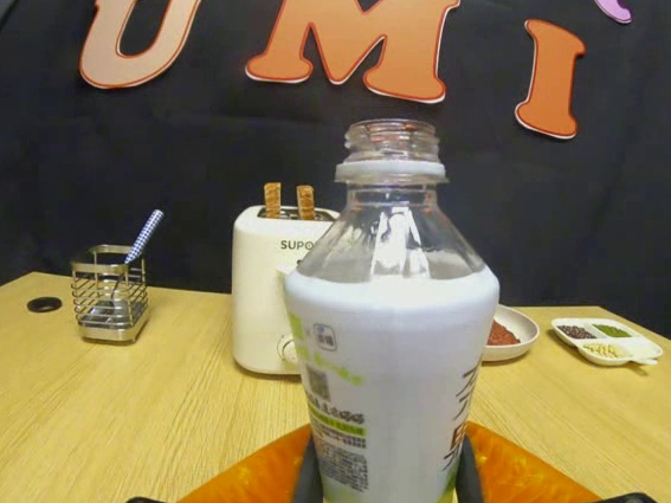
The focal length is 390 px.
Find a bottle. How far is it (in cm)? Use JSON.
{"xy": [393, 288], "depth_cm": 8.1}
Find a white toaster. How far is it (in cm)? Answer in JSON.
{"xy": [271, 240], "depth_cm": 29.8}
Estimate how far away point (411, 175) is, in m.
0.09
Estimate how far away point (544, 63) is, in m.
0.61
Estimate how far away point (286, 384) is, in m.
0.33
